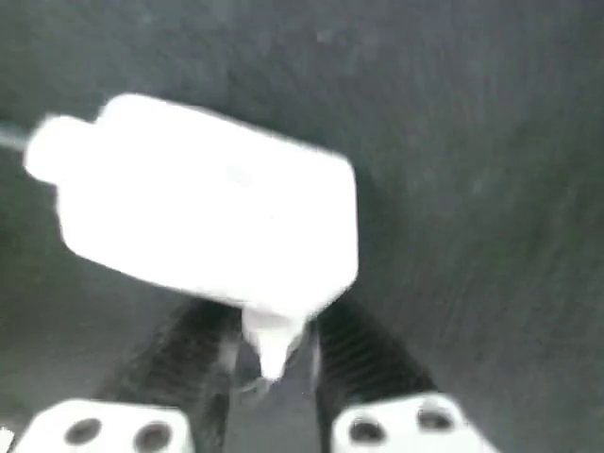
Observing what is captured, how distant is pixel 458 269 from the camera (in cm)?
9.9

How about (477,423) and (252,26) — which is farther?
(477,423)

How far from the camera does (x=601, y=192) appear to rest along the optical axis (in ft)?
0.259

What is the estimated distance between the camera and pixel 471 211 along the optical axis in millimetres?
87

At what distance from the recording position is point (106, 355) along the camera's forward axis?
6.42 inches

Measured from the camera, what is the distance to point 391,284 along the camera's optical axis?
106mm

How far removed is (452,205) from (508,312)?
0.126 feet

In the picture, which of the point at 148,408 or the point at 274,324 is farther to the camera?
the point at 274,324

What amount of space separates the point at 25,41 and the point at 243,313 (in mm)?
77

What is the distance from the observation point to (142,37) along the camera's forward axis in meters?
0.074

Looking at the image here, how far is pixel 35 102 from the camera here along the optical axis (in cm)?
8.8

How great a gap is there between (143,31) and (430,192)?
0.199ft

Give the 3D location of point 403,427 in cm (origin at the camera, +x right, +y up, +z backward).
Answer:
(1.8, -3.6, -7.4)

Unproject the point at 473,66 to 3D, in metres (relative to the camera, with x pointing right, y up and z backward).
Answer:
(0.028, 0.024, -0.068)

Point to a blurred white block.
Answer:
(209, 212)

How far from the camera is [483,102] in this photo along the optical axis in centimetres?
7.1

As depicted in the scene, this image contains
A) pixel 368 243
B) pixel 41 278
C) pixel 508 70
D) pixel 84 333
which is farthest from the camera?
pixel 84 333

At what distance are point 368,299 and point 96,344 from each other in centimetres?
10.7
